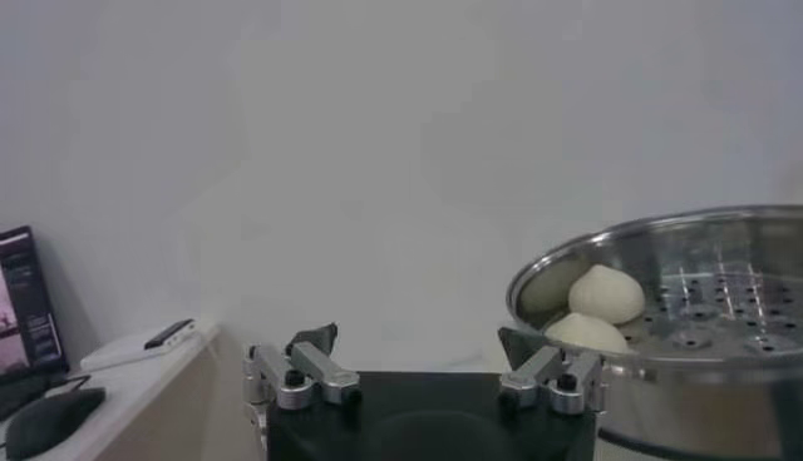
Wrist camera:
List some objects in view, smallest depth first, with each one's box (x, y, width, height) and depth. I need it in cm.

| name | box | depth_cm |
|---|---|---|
| metal steamer pot | [507, 205, 296, 255] | 23.2 |
| white steamed bun | [545, 313, 85, 40] | 36.2 |
| black computer mouse | [6, 388, 99, 72] | 43.4 |
| white steamed bun | [568, 264, 77, 60] | 44.1 |
| black monitor | [0, 227, 69, 155] | 66.8 |

